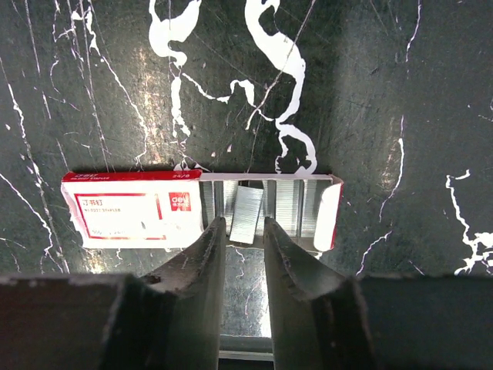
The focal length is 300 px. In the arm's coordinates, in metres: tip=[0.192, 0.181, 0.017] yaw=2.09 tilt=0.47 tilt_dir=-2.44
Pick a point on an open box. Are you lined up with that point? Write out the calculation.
Open box: pixel (132, 209)
Going straight down, the gripper lands at: (246, 223)
Gap right in the picture ≈ -0.055 m
Gap up in the picture ≈ 0.010 m
Picture right, in the arm's axes = (cos(yaw), sin(yaw)) = (cos(2.09), sin(2.09)) = (-0.496, 0.868)
Picture up, in the arm's axes = (-sin(yaw), cos(yaw)) = (-0.868, -0.496)
Move = gap right × picture right + gap up × picture up = -0.055 × (-0.496, 0.868) + 0.010 × (-0.868, -0.496) = (0.019, -0.053) m
New position = tip + move = (0.192, 0.181) + (0.019, -0.053) = (0.211, 0.128) m
Distance to move = √(0.019² + (-0.053)²) = 0.056 m
Lined up (within 0.02 m)? 0.056 ≥ 0.02, so no
